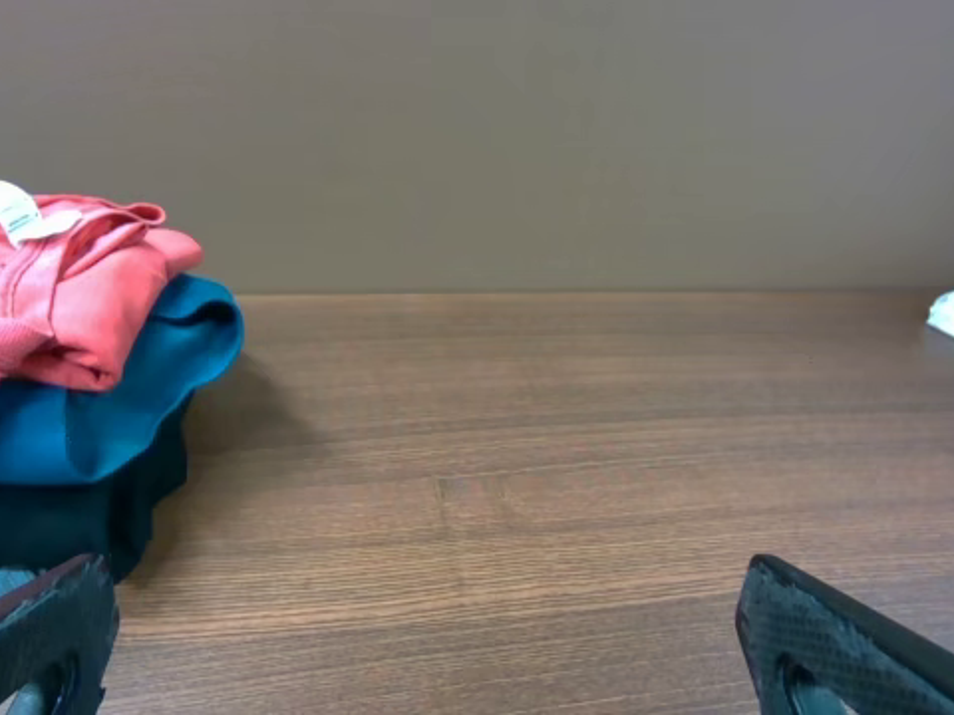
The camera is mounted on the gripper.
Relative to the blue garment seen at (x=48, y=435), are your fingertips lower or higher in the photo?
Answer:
lower
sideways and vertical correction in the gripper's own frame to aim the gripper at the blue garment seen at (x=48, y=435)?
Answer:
15.7 cm left, 7.2 cm down
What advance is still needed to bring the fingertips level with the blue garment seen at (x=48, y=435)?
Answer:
15.1 cm
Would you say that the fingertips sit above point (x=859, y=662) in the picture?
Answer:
yes
